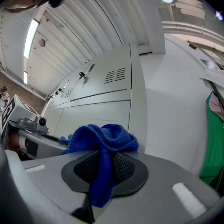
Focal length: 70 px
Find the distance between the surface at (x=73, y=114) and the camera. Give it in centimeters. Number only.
20.5
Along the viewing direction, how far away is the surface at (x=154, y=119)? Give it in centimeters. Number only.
48.0
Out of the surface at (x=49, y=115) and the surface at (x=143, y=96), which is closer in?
surface at (x=143, y=96)
